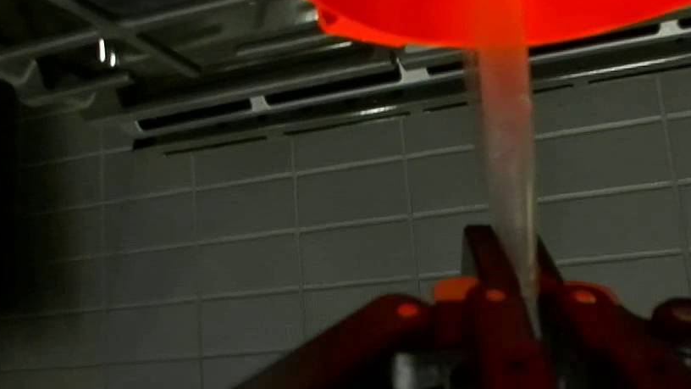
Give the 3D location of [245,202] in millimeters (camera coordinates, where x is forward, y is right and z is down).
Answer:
(546, -86, 8)

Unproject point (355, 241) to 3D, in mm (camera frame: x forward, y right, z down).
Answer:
(505, 8, 38)

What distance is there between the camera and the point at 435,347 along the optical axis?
119mm

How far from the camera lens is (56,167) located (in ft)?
2.057

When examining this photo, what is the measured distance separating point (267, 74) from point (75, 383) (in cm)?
34.7

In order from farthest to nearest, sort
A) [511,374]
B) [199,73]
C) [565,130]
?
1. [565,130]
2. [199,73]
3. [511,374]

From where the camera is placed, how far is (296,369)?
4.03 inches

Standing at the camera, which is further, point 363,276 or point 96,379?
point 96,379

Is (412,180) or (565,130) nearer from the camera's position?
(565,130)

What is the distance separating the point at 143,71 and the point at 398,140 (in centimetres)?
19.6

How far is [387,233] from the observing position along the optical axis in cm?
49.6

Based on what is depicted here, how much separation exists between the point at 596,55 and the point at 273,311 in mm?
320

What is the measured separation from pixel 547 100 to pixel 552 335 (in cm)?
36.3

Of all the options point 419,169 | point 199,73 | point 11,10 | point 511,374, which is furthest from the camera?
point 419,169

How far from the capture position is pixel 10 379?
610 mm

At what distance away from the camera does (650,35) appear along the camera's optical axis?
40.1cm

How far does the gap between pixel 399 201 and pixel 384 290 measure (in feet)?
0.236

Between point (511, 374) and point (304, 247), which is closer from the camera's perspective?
point (511, 374)

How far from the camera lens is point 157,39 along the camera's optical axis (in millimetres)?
374

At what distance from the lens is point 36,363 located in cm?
60.2

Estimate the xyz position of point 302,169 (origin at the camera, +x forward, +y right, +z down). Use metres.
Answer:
(0.531, -0.035, -0.021)

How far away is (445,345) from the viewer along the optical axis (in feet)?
0.389

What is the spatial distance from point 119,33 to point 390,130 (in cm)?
22.6
